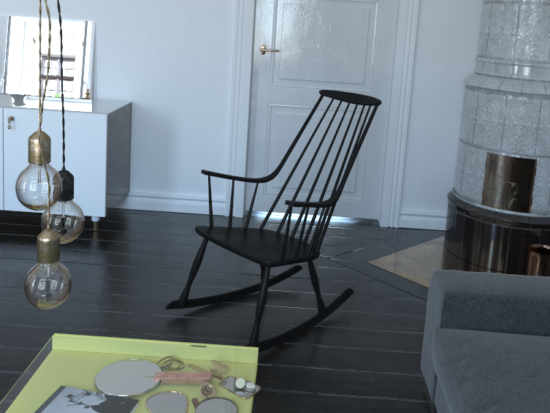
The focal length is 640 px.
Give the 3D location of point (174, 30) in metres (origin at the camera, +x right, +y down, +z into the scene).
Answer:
(-0.65, -1.13, 4.06)

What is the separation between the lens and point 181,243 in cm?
386

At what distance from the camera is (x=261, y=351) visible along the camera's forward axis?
270 centimetres

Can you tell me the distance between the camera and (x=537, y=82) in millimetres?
3427

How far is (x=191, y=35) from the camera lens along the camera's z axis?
4.07 m

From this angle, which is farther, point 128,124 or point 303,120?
point 128,124

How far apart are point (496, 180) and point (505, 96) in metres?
0.48

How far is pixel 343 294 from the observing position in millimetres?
3104

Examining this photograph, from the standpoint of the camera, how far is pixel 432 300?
2355 millimetres

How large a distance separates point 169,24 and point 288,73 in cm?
84

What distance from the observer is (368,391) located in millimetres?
2503

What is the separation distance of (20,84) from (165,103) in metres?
0.95

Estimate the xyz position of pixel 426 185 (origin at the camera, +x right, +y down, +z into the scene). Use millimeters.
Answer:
(1014, -142, 4294)

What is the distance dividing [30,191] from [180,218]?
10.6 ft

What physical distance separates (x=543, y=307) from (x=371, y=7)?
8.06 feet

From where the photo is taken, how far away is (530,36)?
3384 mm

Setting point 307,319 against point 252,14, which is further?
point 252,14

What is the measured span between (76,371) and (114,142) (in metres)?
3.14

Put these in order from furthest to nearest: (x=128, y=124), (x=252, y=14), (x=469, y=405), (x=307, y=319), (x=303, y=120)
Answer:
(x=128, y=124), (x=303, y=120), (x=252, y=14), (x=307, y=319), (x=469, y=405)

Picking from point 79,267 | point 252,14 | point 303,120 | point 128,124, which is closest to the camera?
point 79,267

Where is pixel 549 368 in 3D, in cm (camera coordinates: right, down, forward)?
(81, 47, 195)

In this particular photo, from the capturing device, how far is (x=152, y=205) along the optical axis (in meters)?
4.39

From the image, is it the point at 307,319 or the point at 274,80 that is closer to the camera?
the point at 307,319
